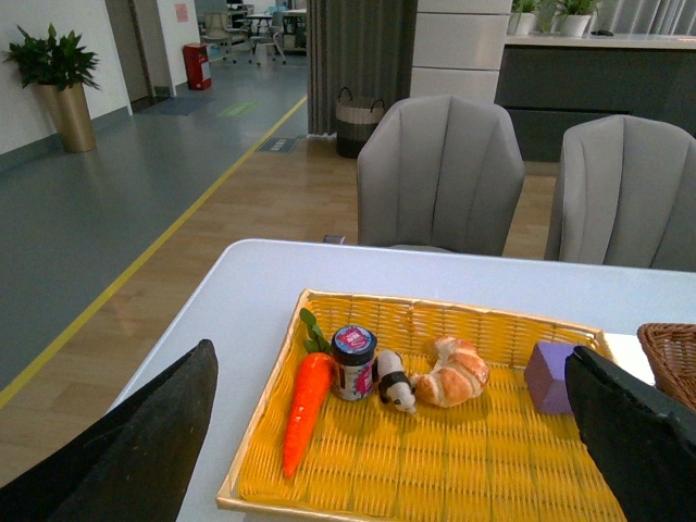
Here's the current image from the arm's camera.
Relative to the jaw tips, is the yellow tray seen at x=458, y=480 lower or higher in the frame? Lower.
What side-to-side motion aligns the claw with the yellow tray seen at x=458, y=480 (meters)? 0.100 m right.
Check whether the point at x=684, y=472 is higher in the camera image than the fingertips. No.
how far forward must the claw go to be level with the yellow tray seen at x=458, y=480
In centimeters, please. 18.3 cm.
